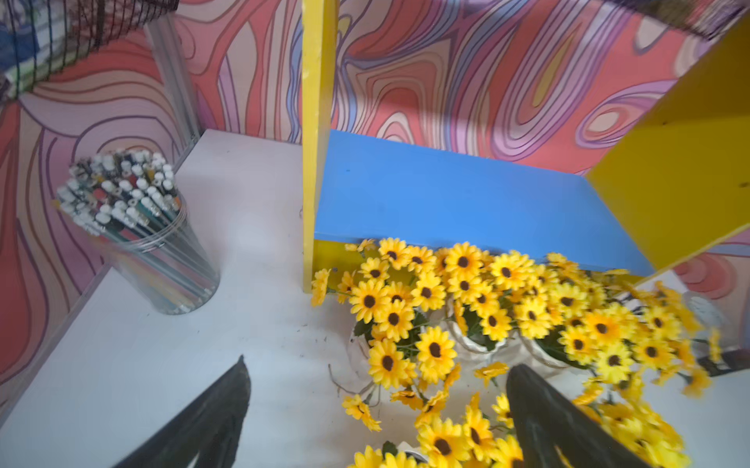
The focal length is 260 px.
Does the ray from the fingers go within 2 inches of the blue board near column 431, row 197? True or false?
False.
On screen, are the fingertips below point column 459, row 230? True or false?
True.
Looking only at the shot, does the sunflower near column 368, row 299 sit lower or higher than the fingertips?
Higher.
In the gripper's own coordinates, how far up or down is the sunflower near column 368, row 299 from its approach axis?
2.9 inches down.
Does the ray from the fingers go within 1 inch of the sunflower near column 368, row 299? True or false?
False.
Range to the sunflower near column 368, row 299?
9.5 inches.
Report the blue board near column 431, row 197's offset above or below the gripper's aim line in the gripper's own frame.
1.6 inches down.
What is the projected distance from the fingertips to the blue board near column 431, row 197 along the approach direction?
11.2 inches.
